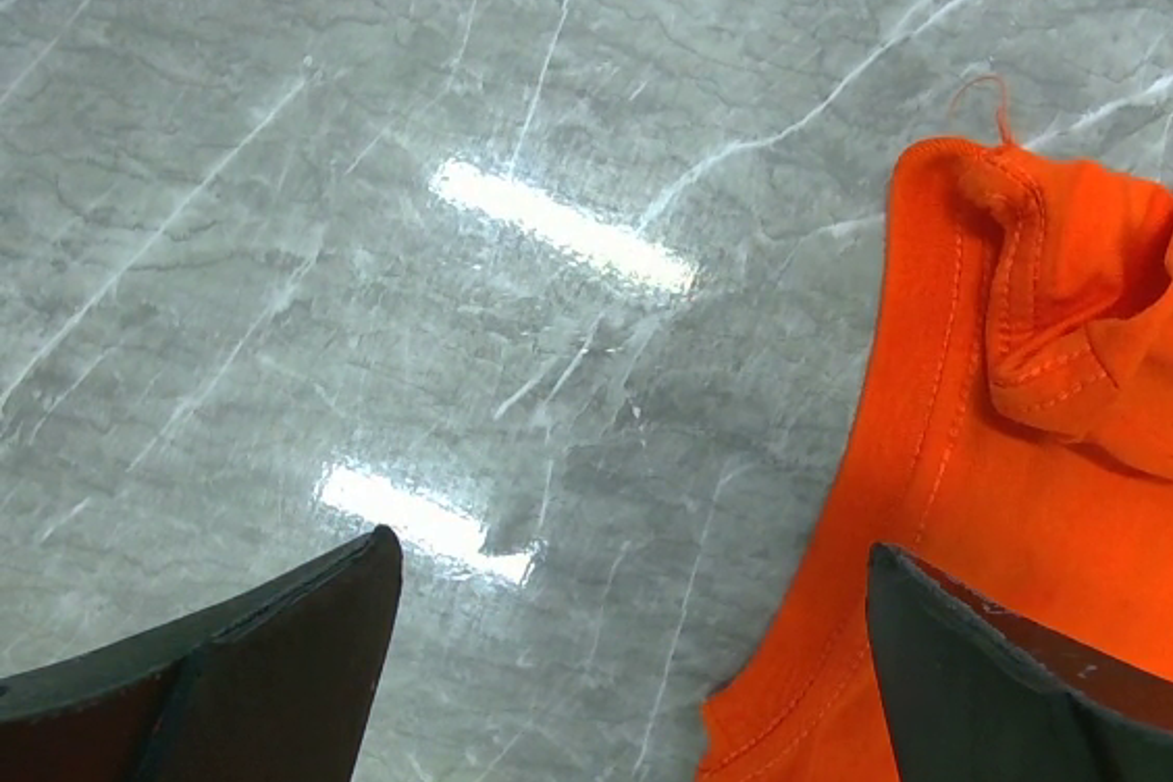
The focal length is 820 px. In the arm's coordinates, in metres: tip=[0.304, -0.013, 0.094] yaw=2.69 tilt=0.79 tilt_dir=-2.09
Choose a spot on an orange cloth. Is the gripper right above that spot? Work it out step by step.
Orange cloth: pixel (1092, 433)
Spot straight below the gripper: (624, 495)
Gap right in the image ≈ 0.126 m
Gap up in the image ≈ 0.020 m
Image right, in the arm's axes = (cos(yaw), sin(yaw)) = (cos(2.69), sin(2.69)) = (-0.900, 0.436)
Image up, in the arm's axes = (-sin(yaw), cos(yaw)) = (-0.436, -0.900)
Move = gap right × image right + gap up × image up = 0.126 × (-0.900, 0.436) + 0.020 × (-0.436, -0.900) = (-0.122, 0.037) m
New position = tip + move = (0.304, -0.013) + (-0.122, 0.037) = (0.182, 0.024) m
Distance to move = √((-0.122)² + 0.037²) = 0.127 m
Lined up (within 0.02 m)? 0.127 ≥ 0.02, so no
